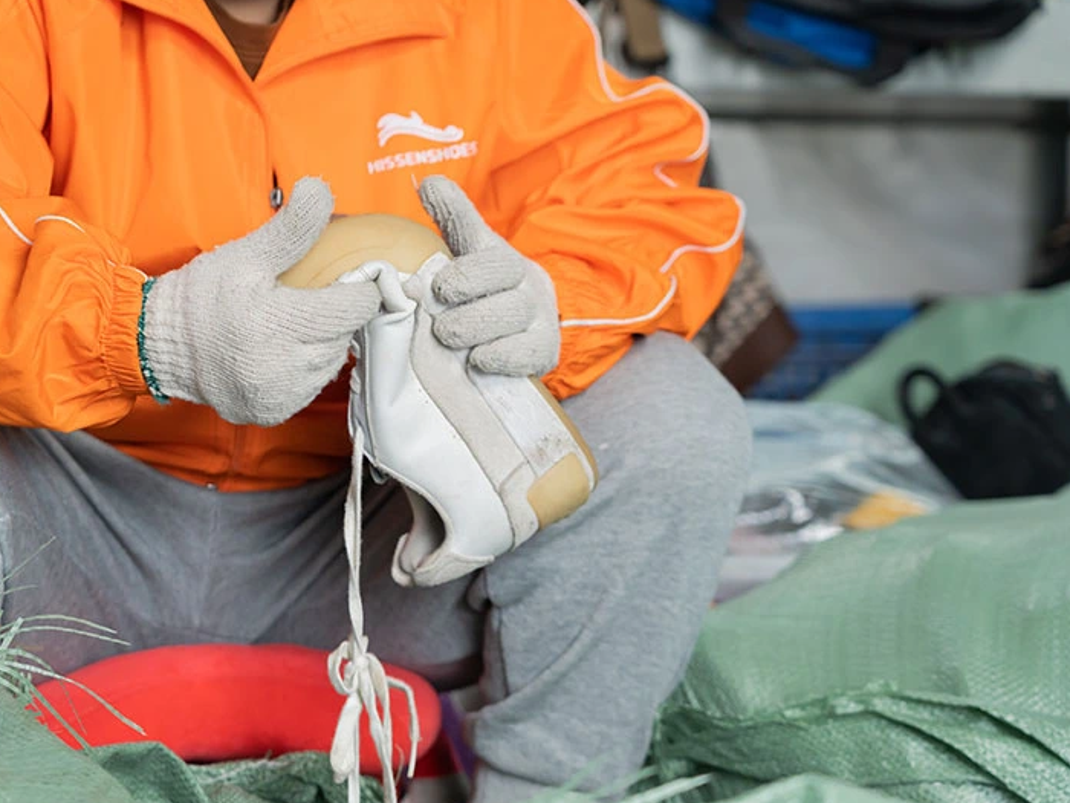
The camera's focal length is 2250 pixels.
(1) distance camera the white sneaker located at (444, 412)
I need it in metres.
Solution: 1.49 m
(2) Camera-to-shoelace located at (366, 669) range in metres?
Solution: 1.49 m
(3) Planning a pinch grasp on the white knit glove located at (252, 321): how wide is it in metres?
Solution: 0.12 m
